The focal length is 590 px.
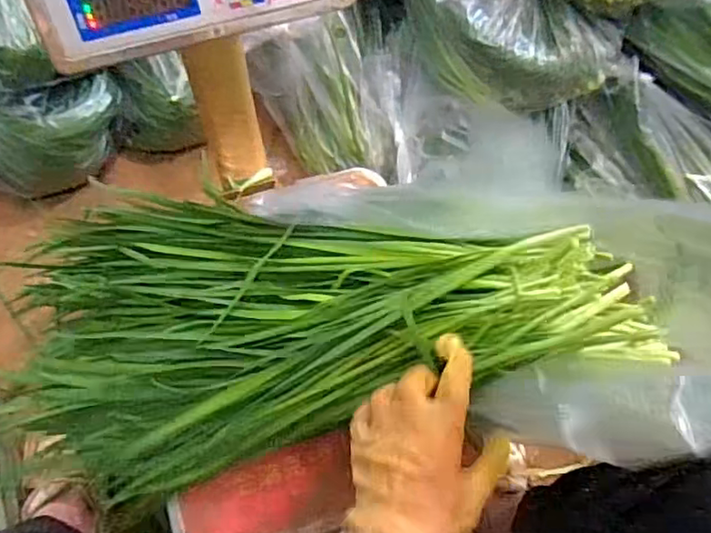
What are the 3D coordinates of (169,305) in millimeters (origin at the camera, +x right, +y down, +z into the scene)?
(-170, 35, 536)

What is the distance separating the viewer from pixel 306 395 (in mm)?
476

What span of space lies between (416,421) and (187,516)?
253mm

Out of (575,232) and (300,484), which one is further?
(300,484)

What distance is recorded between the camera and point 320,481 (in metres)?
0.523

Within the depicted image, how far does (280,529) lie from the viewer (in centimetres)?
51.0

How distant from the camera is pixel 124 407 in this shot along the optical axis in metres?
0.516

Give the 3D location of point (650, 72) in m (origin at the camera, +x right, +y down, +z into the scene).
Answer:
(0.360, -0.236, 0.734)

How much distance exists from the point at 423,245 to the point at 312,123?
39.0 cm

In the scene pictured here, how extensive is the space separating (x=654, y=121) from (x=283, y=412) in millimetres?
593

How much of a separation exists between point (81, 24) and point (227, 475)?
0.388 meters

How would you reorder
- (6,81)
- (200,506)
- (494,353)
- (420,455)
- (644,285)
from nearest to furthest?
(420,455) → (494,353) → (200,506) → (6,81) → (644,285)

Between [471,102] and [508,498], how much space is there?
0.452 metres

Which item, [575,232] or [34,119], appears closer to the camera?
[575,232]

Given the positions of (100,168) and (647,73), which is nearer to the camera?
(647,73)

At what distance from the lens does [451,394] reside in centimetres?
39.4

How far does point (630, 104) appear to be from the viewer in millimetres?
724

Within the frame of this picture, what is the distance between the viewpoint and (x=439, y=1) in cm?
64.9

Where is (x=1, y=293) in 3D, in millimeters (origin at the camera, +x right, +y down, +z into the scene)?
(-471, 36, 777)

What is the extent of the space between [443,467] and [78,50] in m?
0.391

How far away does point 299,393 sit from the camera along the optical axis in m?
0.476

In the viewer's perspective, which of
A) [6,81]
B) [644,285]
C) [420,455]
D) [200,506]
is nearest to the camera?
[420,455]

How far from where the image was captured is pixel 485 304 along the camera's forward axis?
437 mm
